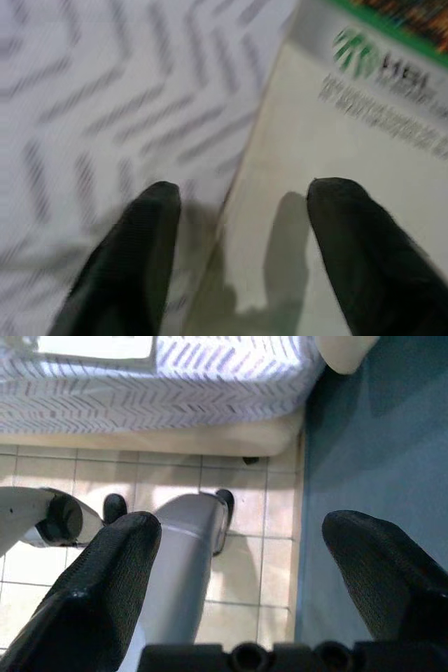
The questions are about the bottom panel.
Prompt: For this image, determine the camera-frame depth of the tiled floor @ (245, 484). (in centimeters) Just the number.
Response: 75.5

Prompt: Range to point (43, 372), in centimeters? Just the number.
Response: 37.1

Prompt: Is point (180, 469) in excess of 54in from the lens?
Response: No

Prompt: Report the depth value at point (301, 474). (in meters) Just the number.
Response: 0.697

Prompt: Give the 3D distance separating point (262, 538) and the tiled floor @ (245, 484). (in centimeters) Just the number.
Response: 15.2

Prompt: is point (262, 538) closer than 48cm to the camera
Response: No

